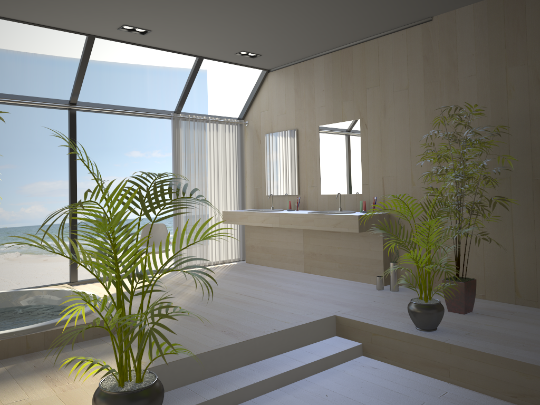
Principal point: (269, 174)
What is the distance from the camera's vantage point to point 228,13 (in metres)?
4.48

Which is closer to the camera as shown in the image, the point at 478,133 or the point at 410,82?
the point at 478,133

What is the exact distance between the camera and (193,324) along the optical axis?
370 centimetres

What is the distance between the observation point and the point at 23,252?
14.3 meters

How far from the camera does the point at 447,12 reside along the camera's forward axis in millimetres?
4578

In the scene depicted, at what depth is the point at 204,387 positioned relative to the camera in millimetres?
2904

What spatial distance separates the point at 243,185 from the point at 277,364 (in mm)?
3860

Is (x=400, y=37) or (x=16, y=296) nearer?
(x=16, y=296)

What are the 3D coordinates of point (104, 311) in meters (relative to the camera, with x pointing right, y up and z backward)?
(-1.30, -1.08, -3.68)

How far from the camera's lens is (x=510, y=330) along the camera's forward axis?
3351 mm

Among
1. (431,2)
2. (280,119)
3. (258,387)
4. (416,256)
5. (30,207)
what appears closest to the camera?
(258,387)

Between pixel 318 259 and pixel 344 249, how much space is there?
1.44ft

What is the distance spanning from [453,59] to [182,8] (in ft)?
8.64

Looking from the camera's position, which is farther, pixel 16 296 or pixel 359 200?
pixel 359 200

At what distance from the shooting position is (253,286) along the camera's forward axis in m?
5.14

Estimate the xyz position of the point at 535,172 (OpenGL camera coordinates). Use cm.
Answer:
(226, 2, -397)

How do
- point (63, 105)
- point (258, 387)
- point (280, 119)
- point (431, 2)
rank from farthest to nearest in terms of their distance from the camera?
point (280, 119)
point (63, 105)
point (431, 2)
point (258, 387)

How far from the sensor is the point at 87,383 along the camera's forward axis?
2.60 meters

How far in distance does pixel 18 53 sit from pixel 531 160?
587 inches

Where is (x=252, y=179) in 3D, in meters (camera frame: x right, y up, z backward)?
(-0.25, -0.07, -6.90)

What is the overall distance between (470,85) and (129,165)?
1336 cm

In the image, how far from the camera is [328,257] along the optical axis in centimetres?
557

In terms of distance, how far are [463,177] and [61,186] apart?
45.5 ft
